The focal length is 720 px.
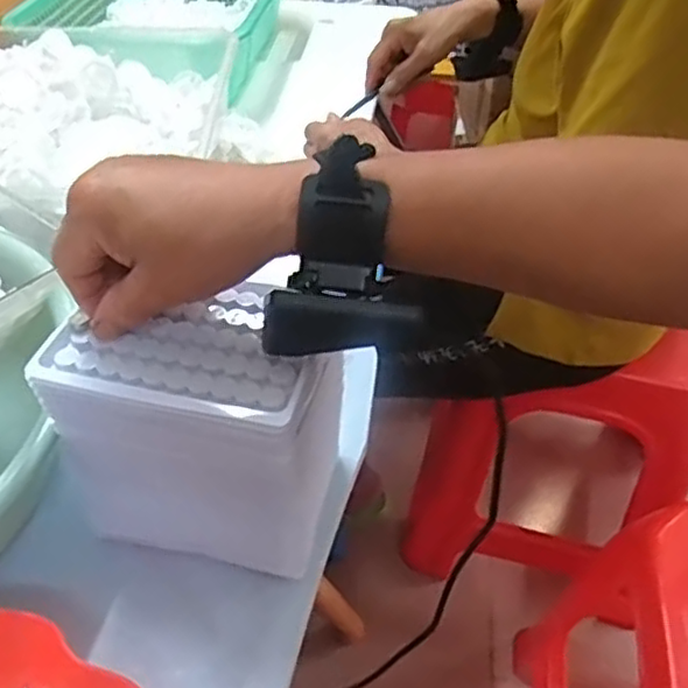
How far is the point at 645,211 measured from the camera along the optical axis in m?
0.272

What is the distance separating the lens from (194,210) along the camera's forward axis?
0.291 meters

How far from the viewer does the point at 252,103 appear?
92.2cm

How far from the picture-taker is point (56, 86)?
2.074 ft

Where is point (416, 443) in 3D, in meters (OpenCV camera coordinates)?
(0.125, 0.171, 1.237)

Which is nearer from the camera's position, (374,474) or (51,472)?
(51,472)

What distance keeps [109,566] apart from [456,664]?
77.4 cm

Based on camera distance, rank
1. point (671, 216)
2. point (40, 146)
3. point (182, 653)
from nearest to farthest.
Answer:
point (671, 216)
point (182, 653)
point (40, 146)

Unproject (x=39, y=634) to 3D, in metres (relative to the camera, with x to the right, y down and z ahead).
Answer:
(-0.138, 0.132, 0.327)

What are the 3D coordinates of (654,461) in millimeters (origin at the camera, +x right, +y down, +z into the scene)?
(387, 146, 897)

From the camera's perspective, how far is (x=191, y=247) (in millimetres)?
299

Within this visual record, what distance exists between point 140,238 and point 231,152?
503 mm

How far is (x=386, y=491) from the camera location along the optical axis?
124.0 cm

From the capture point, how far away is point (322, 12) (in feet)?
3.751

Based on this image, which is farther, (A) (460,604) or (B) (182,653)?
(A) (460,604)

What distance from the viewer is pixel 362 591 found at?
3.948 ft

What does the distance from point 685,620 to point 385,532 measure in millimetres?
634

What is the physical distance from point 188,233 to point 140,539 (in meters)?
0.208

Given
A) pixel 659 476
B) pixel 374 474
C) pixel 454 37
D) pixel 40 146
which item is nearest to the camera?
pixel 40 146

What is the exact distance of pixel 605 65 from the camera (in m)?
0.547

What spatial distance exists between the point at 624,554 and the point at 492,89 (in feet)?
2.078

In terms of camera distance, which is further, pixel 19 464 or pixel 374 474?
pixel 374 474

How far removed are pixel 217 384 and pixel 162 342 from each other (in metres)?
0.042
